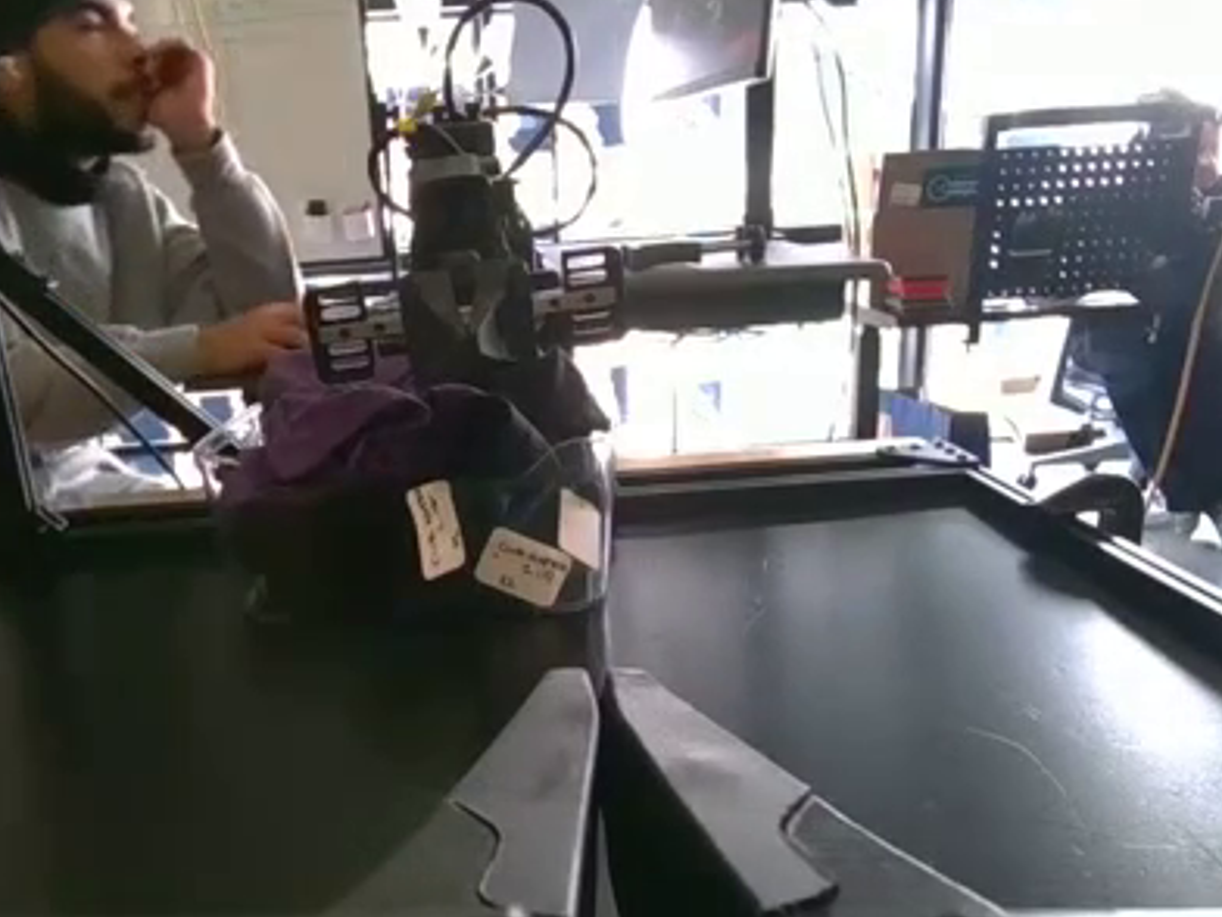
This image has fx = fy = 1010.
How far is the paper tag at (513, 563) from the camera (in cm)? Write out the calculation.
Physical span: about 5.3 cm
Opposite edges: (483, 551), (564, 585)
Span in pixels = sqrt((564 - 483)^2 + (585 - 551)^2) = 88 px
Depth = focal length * physical span / span in pixels = 1010 * 5.3 / 88 = 60.8 cm
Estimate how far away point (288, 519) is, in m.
0.585
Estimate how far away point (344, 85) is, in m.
3.017
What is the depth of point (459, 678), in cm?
52.9
